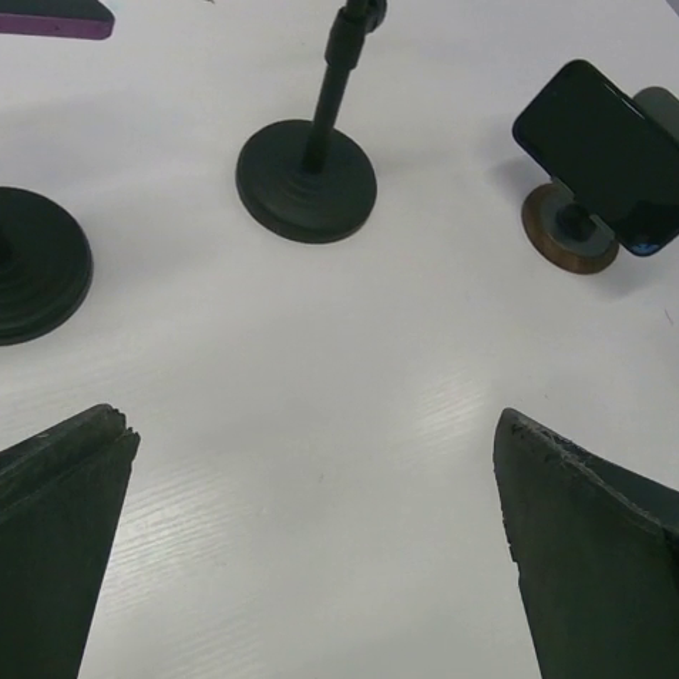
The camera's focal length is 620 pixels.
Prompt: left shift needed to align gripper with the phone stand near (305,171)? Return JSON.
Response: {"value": true}

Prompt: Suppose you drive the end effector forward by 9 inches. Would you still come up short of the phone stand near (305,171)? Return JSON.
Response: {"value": true}

